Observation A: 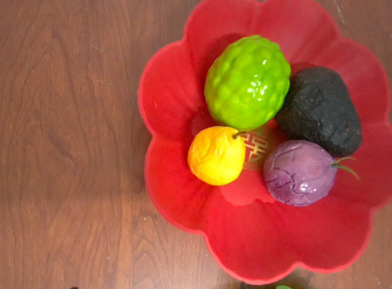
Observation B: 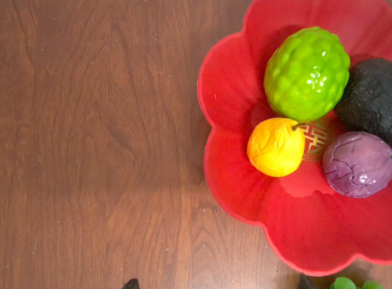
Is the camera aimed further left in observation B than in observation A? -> yes
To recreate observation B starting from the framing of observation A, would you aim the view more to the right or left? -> left
